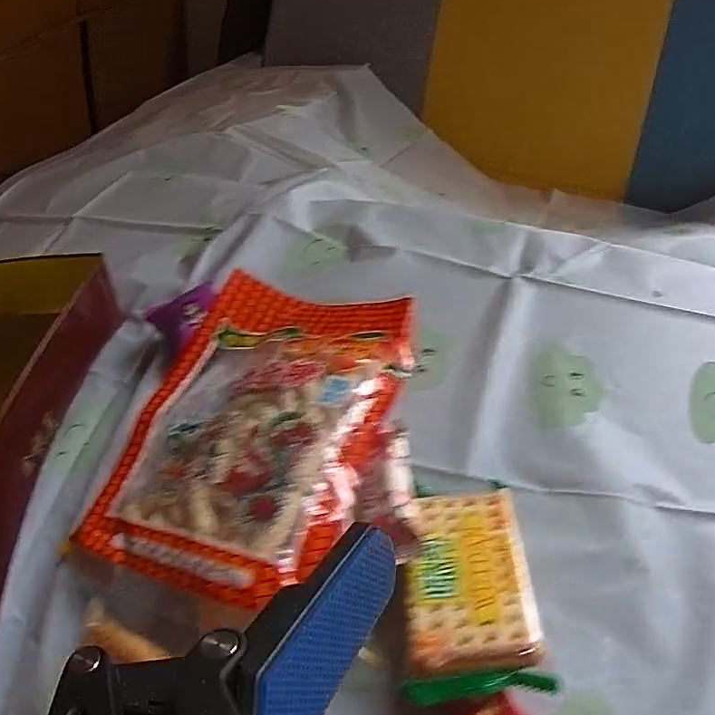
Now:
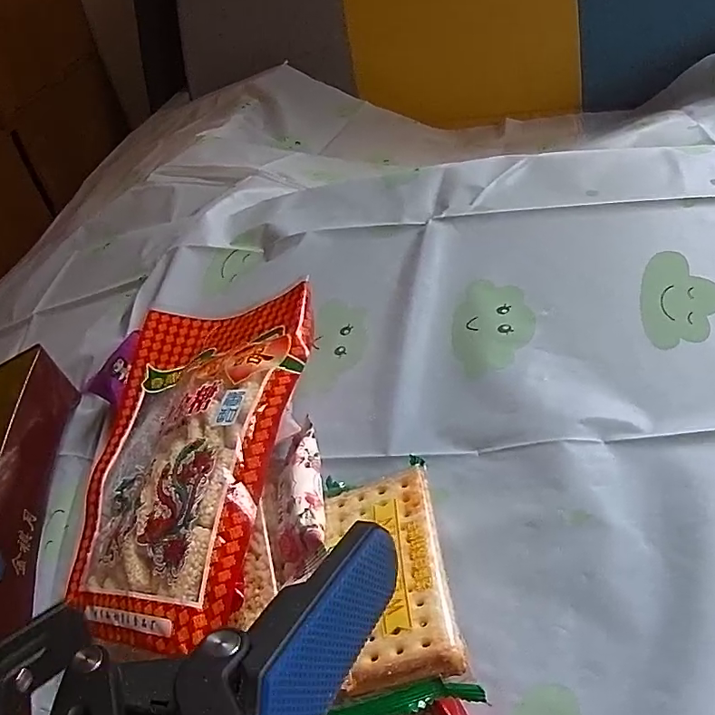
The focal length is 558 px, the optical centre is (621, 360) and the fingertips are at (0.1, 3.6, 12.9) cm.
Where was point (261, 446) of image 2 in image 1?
[367, 435]
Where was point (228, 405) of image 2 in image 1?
[334, 389]
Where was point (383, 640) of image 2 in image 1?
[474, 628]
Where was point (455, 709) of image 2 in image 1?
[515, 698]
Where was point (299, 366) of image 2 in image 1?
[404, 373]
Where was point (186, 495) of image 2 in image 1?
[281, 460]
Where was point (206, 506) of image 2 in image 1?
[305, 475]
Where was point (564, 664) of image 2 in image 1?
[602, 677]
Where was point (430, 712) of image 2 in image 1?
[494, 698]
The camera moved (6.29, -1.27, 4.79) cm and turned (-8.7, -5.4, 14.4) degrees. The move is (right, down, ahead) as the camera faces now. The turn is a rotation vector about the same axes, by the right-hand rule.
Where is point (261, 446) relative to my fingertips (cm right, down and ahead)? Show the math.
In image 1: (367, 435)
Lens distortion: too large to triangulate
Estimated depth ≈ 19.0 cm
Right of the camera ≈ -14.6 cm
Down from the camera ≈ 3.5 cm
Offset = (right, down, depth) - fingertips = (-14.6, 3.5, 19.0) - (0.1, 3.6, 12.9) = (-14.7, -0.1, 6.1) cm
Between the fingers? no
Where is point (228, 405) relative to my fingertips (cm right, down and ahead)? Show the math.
In image 1: (334, 389)
Lens distortion: too large to triangulate
Estimated depth ≈ 19.8 cm
Right of the camera ≈ -17.0 cm
Down from the camera ≈ 2.0 cm
Offset = (right, down, depth) - fingertips = (-17.0, 2.0, 19.8) - (0.1, 3.6, 12.9) = (-17.1, -1.6, 6.9) cm
Between the fingers? no
